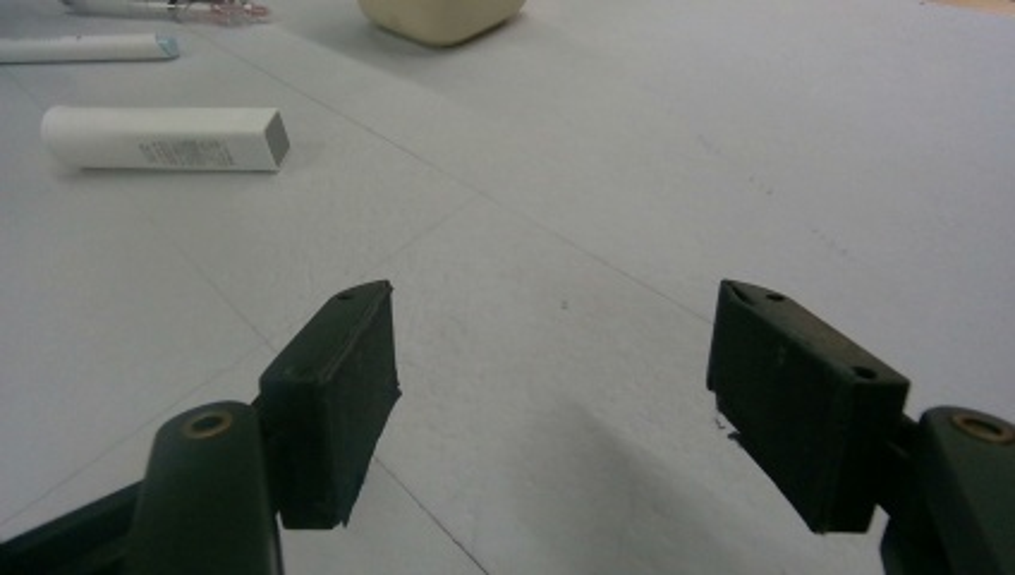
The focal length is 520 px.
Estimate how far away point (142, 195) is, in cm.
20.5
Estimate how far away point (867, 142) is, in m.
0.215
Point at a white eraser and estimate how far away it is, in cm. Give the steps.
Position in the image: (135, 137)
Opposite edges: (41, 137), (285, 140)
Apparent size = √((285 − 41)² + (140 − 137)²) = 244 px
Physical size ≈ 9.2 cm
Depth = focal length × physical size / apparent size = 520 × 9.2 / 244 = 19.6 cm
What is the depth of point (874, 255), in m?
0.173
